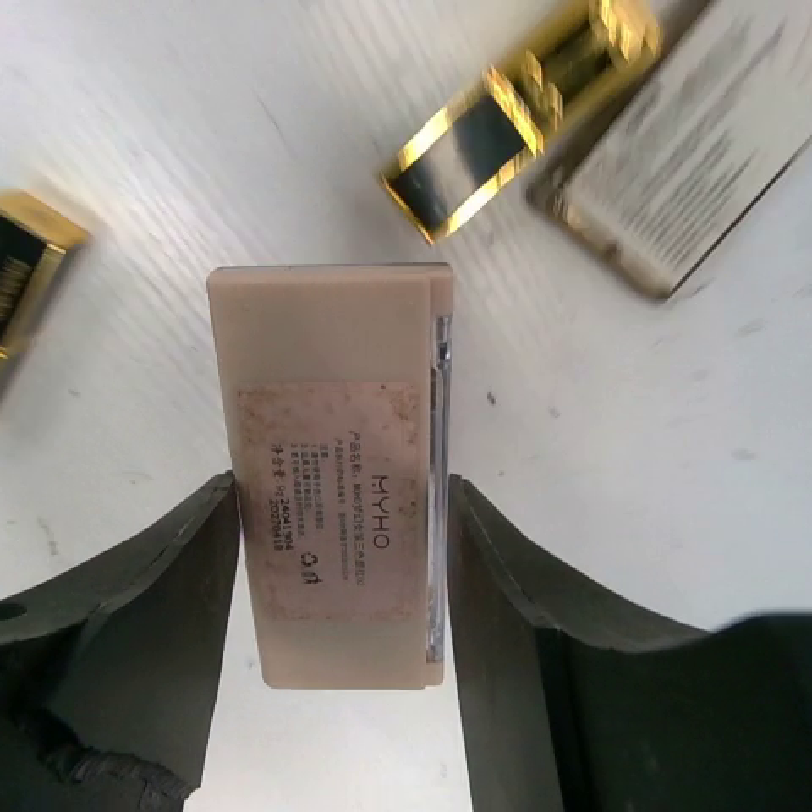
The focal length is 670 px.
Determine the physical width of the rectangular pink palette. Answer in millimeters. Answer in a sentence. In reality, the rectangular pink palette is 43 mm wide.
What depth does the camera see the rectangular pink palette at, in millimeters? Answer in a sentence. The rectangular pink palette has a depth from the camera of 128 mm.
